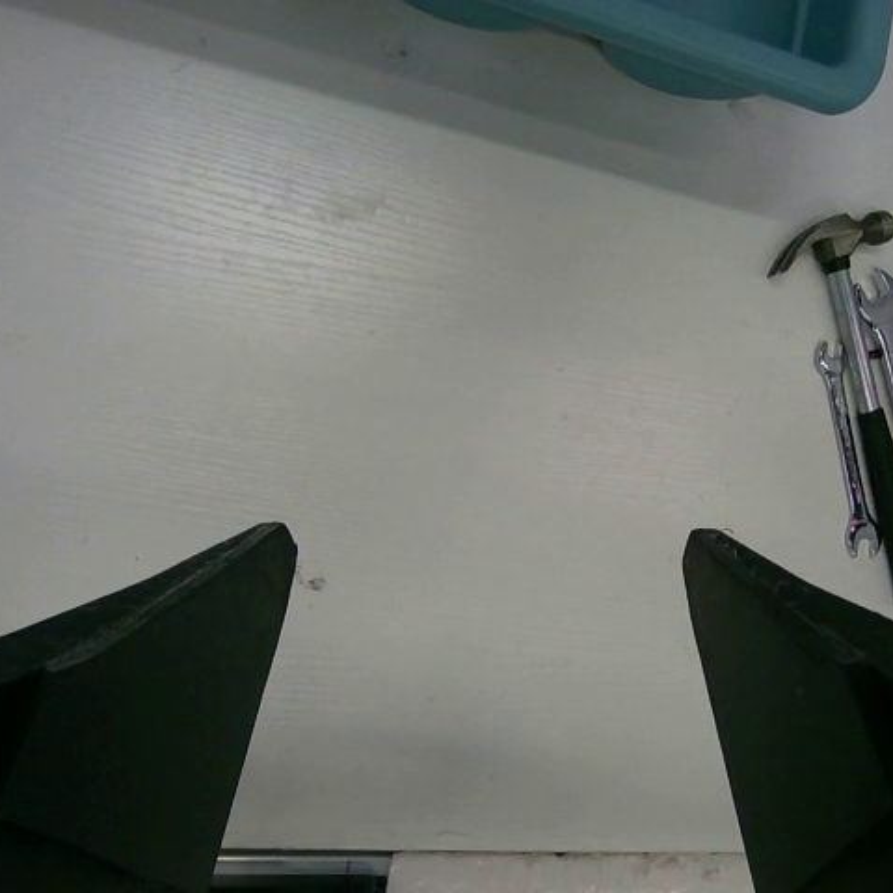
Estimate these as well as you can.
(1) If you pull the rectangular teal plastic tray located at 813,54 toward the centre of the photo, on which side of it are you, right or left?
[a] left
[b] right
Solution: [a]
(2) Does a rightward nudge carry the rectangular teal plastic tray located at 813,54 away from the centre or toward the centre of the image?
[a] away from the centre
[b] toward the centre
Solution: [a]
